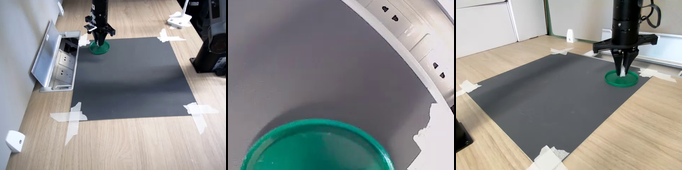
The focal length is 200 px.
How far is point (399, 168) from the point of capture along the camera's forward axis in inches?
3.80

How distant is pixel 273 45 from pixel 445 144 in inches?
4.67

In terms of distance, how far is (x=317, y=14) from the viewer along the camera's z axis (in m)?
0.101

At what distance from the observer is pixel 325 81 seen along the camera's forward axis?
9.7cm

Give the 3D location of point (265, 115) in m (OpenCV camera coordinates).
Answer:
(-0.036, 0.014, 0.090)

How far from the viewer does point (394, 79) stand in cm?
10.3

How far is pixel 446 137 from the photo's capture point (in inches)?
4.11

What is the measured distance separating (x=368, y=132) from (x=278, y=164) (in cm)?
4.7

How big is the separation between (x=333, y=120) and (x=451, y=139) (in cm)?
8.2

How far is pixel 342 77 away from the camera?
9.8 cm

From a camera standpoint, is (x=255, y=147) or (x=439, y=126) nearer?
(x=255, y=147)

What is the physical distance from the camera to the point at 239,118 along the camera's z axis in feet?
0.286

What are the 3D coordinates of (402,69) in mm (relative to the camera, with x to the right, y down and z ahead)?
(34, -9, 104)

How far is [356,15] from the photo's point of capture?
10.5 centimetres

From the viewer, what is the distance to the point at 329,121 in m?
0.090

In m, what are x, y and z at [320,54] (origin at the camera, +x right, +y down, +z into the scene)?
(-0.010, -0.015, 0.098)

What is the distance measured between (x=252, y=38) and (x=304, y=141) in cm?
5.9

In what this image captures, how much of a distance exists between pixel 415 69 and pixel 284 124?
0.076 meters

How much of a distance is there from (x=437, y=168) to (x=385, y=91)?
65 mm
